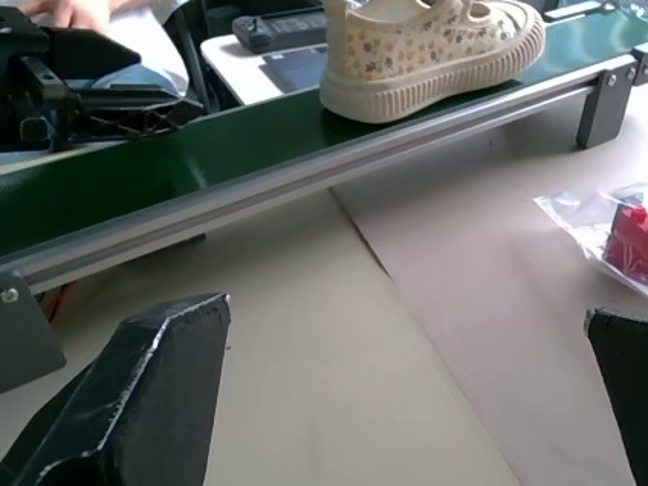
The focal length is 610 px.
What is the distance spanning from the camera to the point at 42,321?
30.2cm

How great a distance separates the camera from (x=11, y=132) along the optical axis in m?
0.335

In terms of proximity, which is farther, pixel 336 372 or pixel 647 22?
pixel 647 22

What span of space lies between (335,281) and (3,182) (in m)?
0.188

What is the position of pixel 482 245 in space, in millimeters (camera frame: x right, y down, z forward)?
(100, 2, 376)

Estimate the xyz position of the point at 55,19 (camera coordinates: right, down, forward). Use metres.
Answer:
(-0.345, -0.288, 0.827)

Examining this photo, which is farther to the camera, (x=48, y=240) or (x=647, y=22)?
(x=647, y=22)

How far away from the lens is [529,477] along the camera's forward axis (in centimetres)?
24.6

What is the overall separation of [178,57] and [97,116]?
24.64 inches

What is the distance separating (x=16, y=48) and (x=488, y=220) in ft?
0.944

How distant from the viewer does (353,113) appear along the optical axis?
0.382m

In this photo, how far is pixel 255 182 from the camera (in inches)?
13.44

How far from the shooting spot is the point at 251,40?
90.7cm

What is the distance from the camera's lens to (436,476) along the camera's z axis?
0.814ft

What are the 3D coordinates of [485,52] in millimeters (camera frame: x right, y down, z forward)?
(107, -125, 402)

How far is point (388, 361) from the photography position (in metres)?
0.301

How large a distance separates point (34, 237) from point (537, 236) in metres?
0.287

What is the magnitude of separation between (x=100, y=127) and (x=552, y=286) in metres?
0.271

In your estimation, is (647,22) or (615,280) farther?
(647,22)

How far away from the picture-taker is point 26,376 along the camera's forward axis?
0.307 m

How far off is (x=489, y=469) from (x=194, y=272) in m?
0.210
